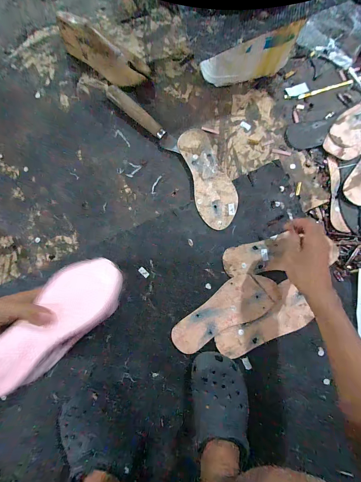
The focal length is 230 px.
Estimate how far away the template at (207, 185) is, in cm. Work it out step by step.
Edge pixels: (192, 128), (225, 229)
Real size ≈ 23.2 cm
Size in the image = √((225 − 192)² + (229 − 128)²) = 106 px
Depth = focal length × real size / size in the image = 230 × 23.2 / 106 = 50.3 cm
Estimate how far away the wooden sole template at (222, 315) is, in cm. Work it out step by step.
Edge pixels: (171, 340), (276, 283)
Real size ≈ 24.9 cm
Size in the image = √((276 − 171)² + (340 − 283)²) = 119 px
Depth = focal length × real size / size in the image = 230 × 24.9 / 119 = 48.1 cm
